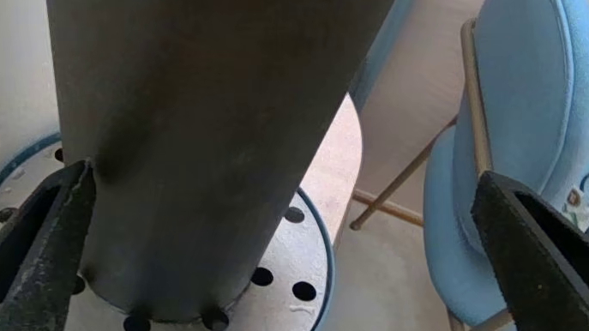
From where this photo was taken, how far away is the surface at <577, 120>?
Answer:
56.4 cm
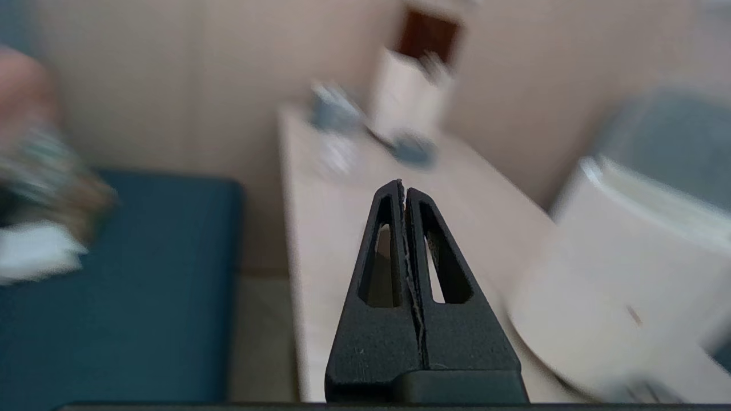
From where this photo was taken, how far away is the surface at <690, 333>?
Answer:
39.4 cm
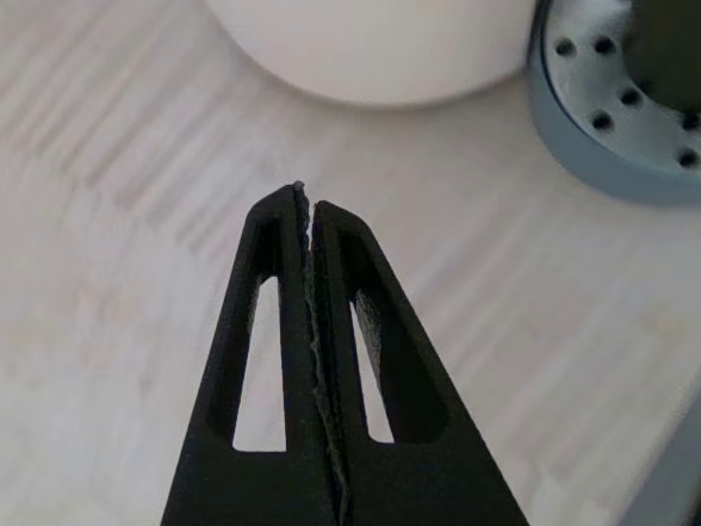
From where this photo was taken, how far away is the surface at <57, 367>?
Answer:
38.9 cm
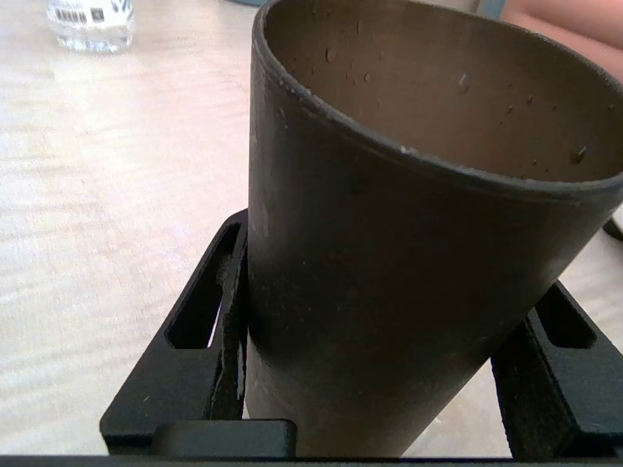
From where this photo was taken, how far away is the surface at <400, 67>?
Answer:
11.0 cm
